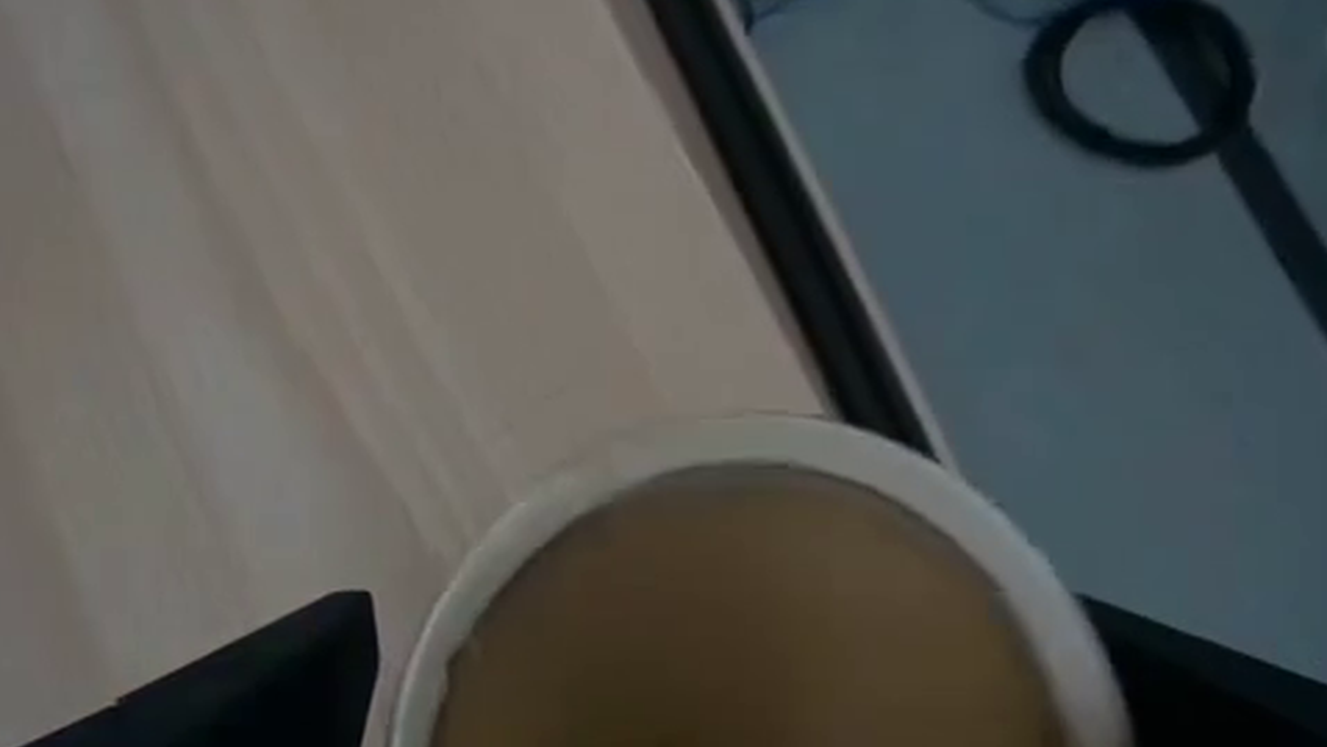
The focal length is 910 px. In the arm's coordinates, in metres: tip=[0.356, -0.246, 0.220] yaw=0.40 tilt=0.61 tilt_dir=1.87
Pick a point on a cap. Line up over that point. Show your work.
Cap: at (750, 703)
Going straight down, the gripper lands at: (705, 627)
Error right in the picture ≈ -0.002 m
Error up in the picture ≈ -0.009 m
Picture right, in the arm's axes = (cos(yaw), sin(yaw)) = (cos(0.40), sin(0.40)) = (0.921, 0.389)
Picture up, in the arm's axes = (-sin(yaw), cos(yaw)) = (-0.389, 0.921)
Move = error right × picture right + error up × picture up = -0.002 × (0.921, 0.389) + (-0.009) × (-0.389, 0.921) = (0.002, -0.009) m
New position = tip + move = (0.356, -0.246) + (0.002, -0.009) = (0.358, -0.255) m
Distance to move = √(0.002² + (-0.009)²) = 0.009 m
Lined up already (within 0.02 m)? 0.009 < 0.02, so yes
